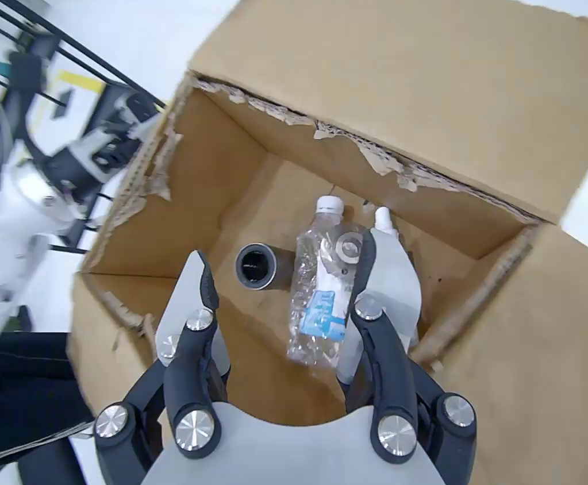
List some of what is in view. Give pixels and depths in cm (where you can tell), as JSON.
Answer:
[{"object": "crumpled clear plastic bottle", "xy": [317, 305]}, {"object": "dark tube", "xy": [256, 266], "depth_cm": 30.3}]

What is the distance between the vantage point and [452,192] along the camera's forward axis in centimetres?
15.8

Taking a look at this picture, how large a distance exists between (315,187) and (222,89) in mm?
155

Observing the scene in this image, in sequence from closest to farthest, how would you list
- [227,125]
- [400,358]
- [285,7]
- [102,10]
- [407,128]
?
[400,358] → [407,128] → [285,7] → [227,125] → [102,10]

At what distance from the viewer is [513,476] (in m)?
0.120

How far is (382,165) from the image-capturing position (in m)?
0.174

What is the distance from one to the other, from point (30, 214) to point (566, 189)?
42.9 centimetres

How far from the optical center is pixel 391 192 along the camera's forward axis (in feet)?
0.772

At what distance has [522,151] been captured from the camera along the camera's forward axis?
13.1 cm

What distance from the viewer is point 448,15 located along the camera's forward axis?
0.532 ft

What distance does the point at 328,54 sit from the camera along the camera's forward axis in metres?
0.195

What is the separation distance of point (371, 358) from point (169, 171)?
11.10 inches

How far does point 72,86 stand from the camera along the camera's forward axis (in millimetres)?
2242

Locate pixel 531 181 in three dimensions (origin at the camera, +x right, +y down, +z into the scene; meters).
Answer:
(0.115, -0.029, 0.126)

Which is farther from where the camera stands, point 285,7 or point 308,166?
point 308,166

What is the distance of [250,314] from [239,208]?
145 millimetres

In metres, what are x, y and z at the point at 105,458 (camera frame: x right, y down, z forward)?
(-0.045, 0.051, 0.064)

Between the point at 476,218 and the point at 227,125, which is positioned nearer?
the point at 476,218
